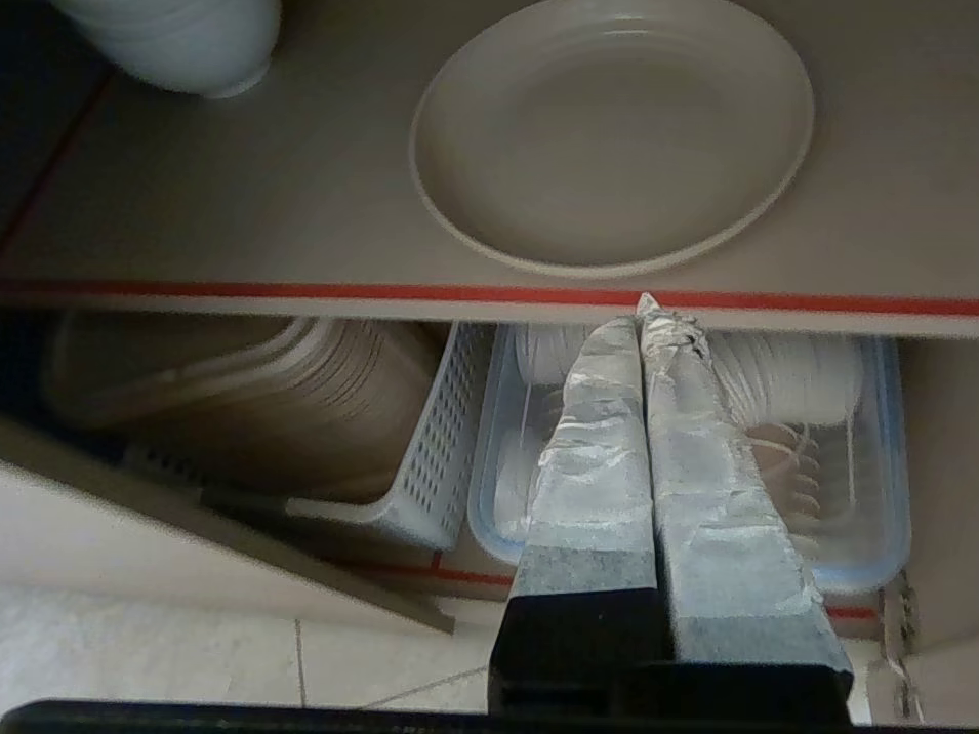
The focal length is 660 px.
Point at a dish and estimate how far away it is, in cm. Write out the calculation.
Position in the image: (610, 129)
Edge pixels: (409, 137), (812, 137)
Size in pixels = 812 - 409 = 403 px
Actual size ≈ 20.1 cm
Distance from the camera = focal length * actual size / size in pixels = 660 * 20.1 / 403 = 32.9 cm
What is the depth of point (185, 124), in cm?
41.8
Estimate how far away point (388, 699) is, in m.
0.71
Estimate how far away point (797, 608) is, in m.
0.07
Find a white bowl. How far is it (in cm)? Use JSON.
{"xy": [171, 37], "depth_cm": 36.8}
